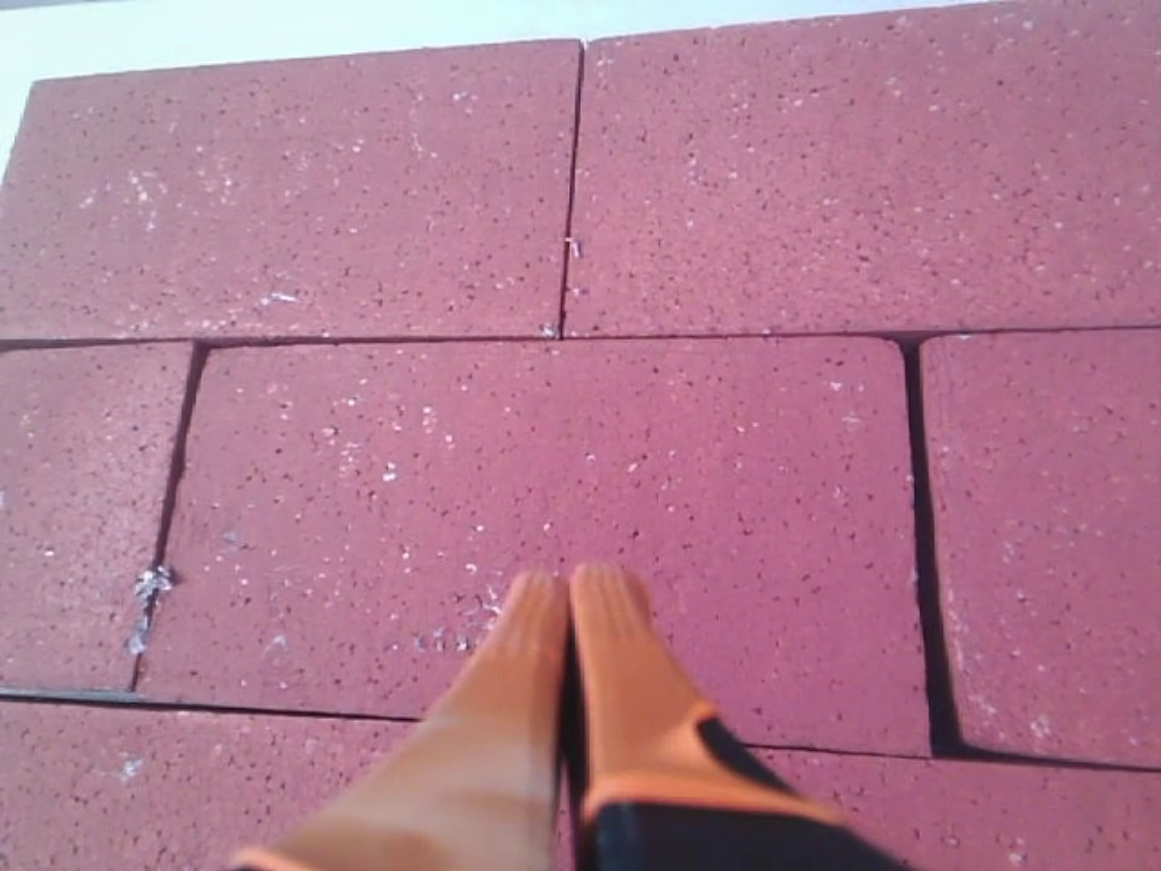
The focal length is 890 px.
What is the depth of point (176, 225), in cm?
34.3
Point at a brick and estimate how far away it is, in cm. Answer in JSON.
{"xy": [1042, 421], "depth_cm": 25.4}
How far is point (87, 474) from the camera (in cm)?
31.6
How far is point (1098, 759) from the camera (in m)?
0.23
